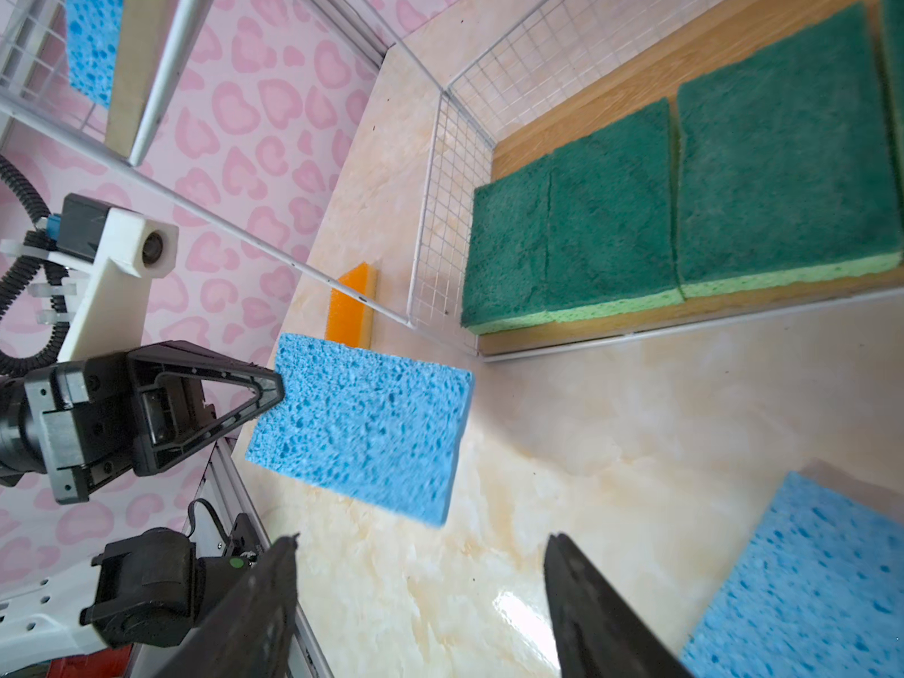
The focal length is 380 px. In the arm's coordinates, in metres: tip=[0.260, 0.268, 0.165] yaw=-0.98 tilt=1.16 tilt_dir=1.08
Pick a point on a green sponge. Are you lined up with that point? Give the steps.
Green sponge: pixel (789, 203)
Spot straight below the gripper: (643, 553)
Error right in the picture ≈ 0.102 m
Error up in the picture ≈ 0.125 m
Picture right, in the arm's axes = (cos(yaw), sin(yaw)) = (cos(-0.98), sin(-0.98)) = (0.557, -0.830)
Picture up, in the arm's axes = (-sin(yaw), cos(yaw)) = (0.830, 0.557)
Move = error right * picture right + error up * picture up = 0.102 * (0.557, -0.830) + 0.125 * (0.830, 0.557) = (0.161, -0.015) m
Target = tip + move = (0.260, 0.268) + (0.161, -0.015) = (0.421, 0.253) m
Distance to move = sqrt(0.161^2 + (-0.015)^2) = 0.162 m
Lined up (within 0.02 m)? 0.162 >= 0.02, so no
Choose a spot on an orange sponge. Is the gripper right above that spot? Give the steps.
Orange sponge: pixel (348, 314)
Spot straight below the gripper: (643, 553)
Error right in the picture ≈ -0.258 m
Error up in the picture ≈ 0.235 m
Picture right, in the arm's axes = (cos(yaw), sin(yaw)) = (cos(-0.98), sin(-0.98)) = (0.557, -0.830)
Picture up, in the arm's axes = (-sin(yaw), cos(yaw)) = (0.830, 0.557)
Move = error right * picture right + error up * picture up = -0.258 * (0.557, -0.830) + 0.235 * (0.830, 0.557) = (0.051, 0.345) m
Target = tip + move = (0.260, 0.268) + (0.051, 0.345) = (0.311, 0.613) m
Distance to move = sqrt(0.051^2 + 0.345^2) = 0.349 m
Lined up (within 0.02 m)? 0.349 >= 0.02, so no
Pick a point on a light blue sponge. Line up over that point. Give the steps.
Light blue sponge: pixel (99, 48)
Spot straight below the gripper: (643, 553)
Error right in the picture ≈ -0.035 m
Error up in the picture ≈ 0.129 m
Picture right, in the arm's axes = (cos(yaw), sin(yaw)) = (cos(-0.98), sin(-0.98)) = (0.557, -0.830)
Picture up, in the arm's axes = (-sin(yaw), cos(yaw)) = (0.830, 0.557)
Move = error right * picture right + error up * picture up = -0.035 * (0.557, -0.830) + 0.129 * (0.830, 0.557) = (0.088, 0.101) m
Target = tip + move = (0.260, 0.268) + (0.088, 0.101) = (0.348, 0.369) m
Distance to move = sqrt(0.088^2 + 0.101^2) = 0.134 m
Lined up before the move (within 0.02 m)? 0.134 >= 0.02, so no
